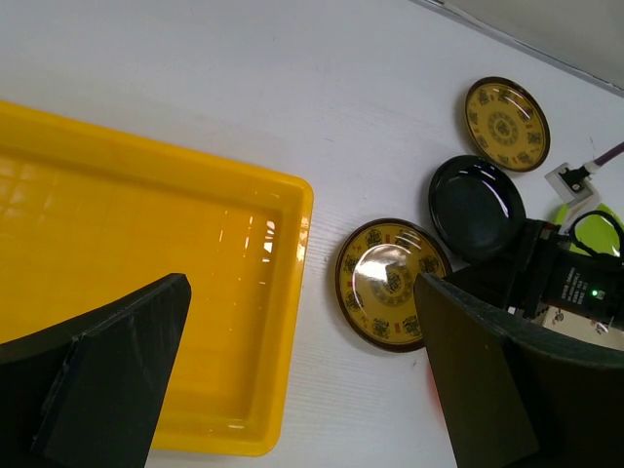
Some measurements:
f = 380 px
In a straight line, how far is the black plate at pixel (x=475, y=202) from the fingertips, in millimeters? About 415 mm
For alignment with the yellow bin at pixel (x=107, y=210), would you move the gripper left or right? Left
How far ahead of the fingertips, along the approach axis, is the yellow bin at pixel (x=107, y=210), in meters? About 0.17 m
